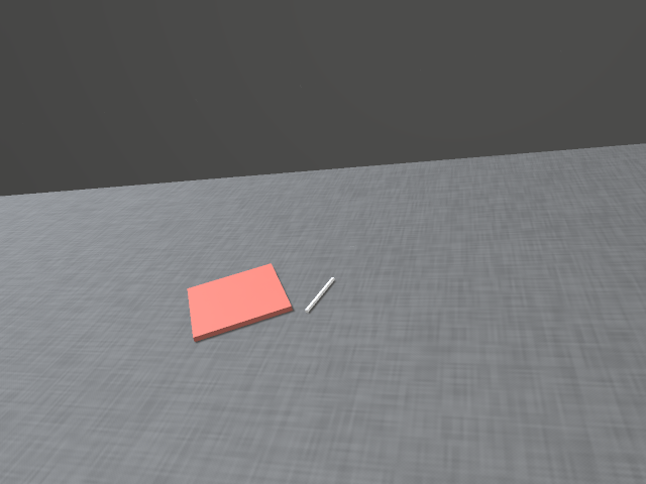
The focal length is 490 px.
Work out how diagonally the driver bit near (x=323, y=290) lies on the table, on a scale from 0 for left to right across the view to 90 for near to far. About 63 degrees
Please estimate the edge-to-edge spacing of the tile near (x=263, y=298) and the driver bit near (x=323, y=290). About 1.2cm
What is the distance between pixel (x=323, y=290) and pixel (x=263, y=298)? About 5.2cm
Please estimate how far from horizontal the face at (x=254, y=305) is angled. About 0 degrees
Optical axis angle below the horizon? About 27 degrees
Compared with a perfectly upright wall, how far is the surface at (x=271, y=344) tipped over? About 90 degrees
